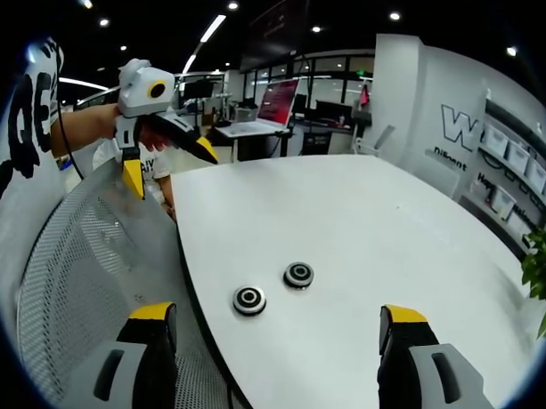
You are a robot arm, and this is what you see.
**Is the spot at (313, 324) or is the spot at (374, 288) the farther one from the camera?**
spot at (374, 288)

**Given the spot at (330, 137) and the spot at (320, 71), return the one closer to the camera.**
spot at (330, 137)

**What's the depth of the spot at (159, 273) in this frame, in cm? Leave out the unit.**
22.3

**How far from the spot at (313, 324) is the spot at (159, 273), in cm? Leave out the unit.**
22.4

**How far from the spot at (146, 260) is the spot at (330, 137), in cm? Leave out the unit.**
227.7

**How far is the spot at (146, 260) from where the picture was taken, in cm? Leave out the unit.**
21.5

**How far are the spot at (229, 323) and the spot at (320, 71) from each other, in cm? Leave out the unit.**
442.8

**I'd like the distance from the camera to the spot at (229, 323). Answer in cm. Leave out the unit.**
19.6

